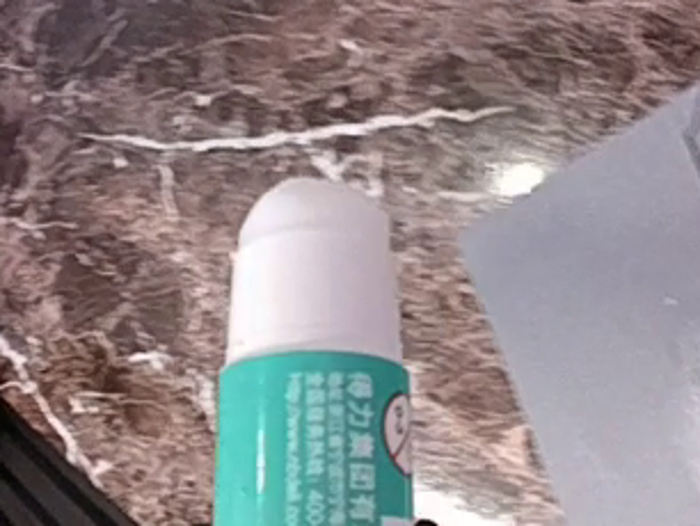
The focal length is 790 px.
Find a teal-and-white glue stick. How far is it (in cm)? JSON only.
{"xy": [312, 511], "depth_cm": 7.5}
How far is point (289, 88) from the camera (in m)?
0.368
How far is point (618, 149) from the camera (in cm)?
25.8
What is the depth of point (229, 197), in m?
0.376
